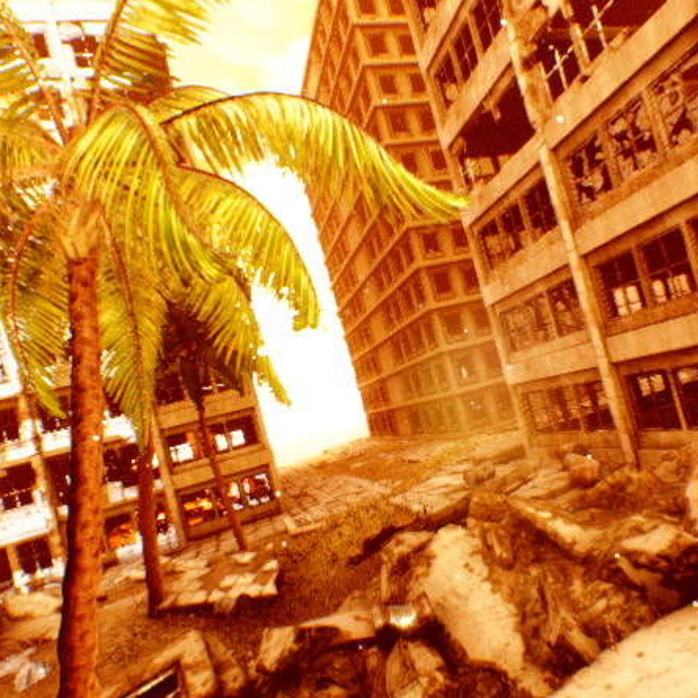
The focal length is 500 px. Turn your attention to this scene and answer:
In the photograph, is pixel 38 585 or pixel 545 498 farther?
pixel 38 585

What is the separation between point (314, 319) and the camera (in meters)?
4.86

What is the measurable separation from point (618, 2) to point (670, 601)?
69.5 feet

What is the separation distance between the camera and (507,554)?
694 cm

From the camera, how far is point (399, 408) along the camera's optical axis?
154 ft

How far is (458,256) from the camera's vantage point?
36319 mm

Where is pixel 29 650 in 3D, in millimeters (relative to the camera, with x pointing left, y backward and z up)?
(7789, -12322, -7432)

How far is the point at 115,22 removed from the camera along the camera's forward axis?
5193mm

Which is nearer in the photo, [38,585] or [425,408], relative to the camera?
[38,585]

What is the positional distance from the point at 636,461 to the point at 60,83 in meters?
30.7

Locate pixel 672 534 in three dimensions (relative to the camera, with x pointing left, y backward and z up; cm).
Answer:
(-340, -490, -195)

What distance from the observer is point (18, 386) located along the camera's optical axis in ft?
78.0

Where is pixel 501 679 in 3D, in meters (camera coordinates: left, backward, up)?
(-1.86, -5.68, -4.04)

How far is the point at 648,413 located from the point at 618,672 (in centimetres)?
1603

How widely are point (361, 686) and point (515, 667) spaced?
2093 millimetres

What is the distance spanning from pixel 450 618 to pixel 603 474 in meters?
6.85

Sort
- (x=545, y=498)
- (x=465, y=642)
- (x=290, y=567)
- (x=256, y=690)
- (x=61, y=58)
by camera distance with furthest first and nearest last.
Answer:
(x=61, y=58), (x=290, y=567), (x=545, y=498), (x=256, y=690), (x=465, y=642)

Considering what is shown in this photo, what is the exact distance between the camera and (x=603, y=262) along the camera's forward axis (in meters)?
12.9

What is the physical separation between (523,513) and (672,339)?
21.9 feet

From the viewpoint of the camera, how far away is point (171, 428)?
2508 centimetres

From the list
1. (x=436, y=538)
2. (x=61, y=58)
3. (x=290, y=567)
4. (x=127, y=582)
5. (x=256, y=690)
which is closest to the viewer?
(x=256, y=690)

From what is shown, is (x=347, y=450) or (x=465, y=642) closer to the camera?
(x=465, y=642)

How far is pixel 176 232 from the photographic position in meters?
3.34
